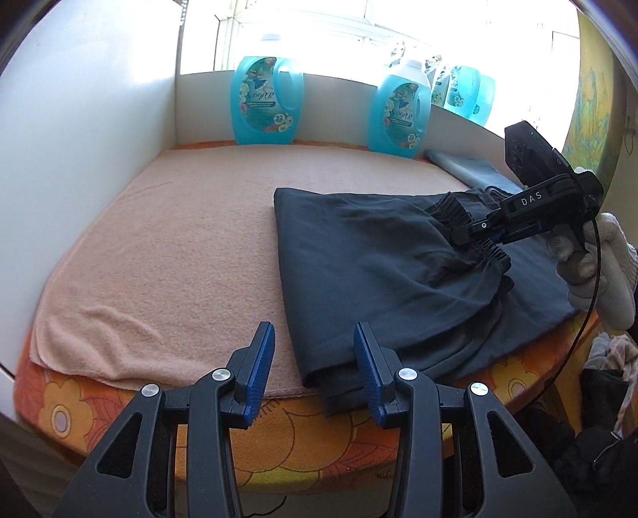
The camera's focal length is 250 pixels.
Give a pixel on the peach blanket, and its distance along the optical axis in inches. column 180, row 239, 8.8 inches
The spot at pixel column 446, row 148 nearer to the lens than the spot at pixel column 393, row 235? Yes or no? No
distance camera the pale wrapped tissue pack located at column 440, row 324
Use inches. I can't answer that: there isn't a pale wrapped tissue pack in the photo.
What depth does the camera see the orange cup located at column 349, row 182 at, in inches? I don't see any orange cup in this image.
